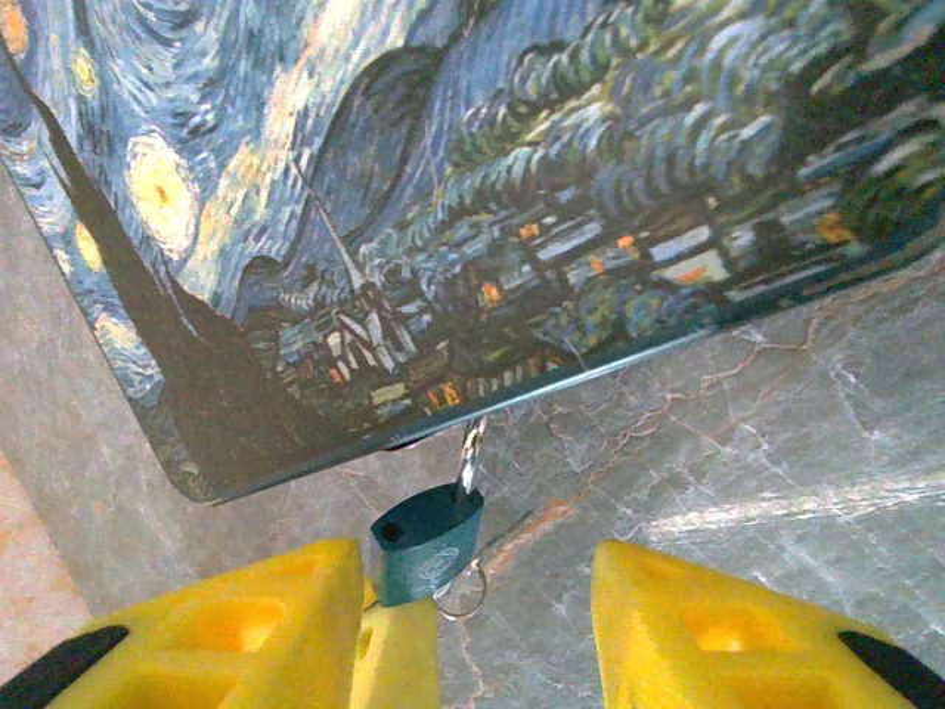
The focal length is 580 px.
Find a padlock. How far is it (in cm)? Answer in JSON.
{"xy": [424, 538], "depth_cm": 11.8}
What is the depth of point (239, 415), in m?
0.119
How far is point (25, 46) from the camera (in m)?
0.118
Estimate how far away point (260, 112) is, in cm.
8.8
